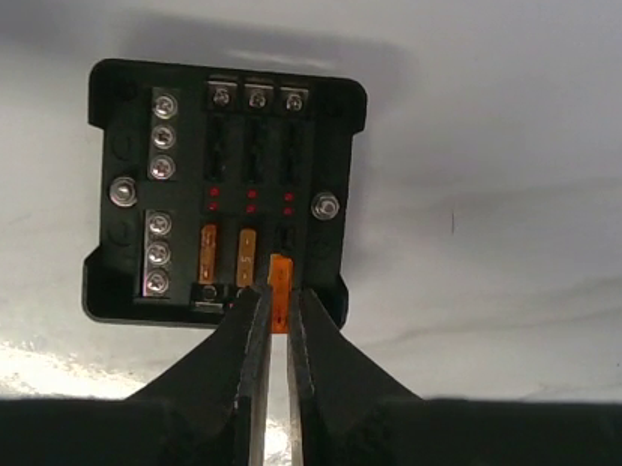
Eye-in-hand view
Between the small orange fuse at pixel [281, 281] and point [6, 170], which is at greater depth? Answer in a sentence.

It's point [6, 170].

Estimate depth: point [388, 341]. [mm] Answer in a sentence.

It's about 237 millimeters away.

In this picture, how far from the camera is point [313, 51] (mm)? Tell me briefly.

Looks like 217 millimeters.

From the camera, how far is point [90, 137] (mm)? Answer in a sentence.

It's roughly 214 millimeters from the lens.

Between the small orange fuse at pixel [281, 281] and point [268, 42], how far is it (mm)? Tell me briefly.

Roughly 104 millimeters in a straight line.

Range to point [268, 42] (mm)? Answer in a sentence.

Point [268, 42] sits about 215 millimeters away.

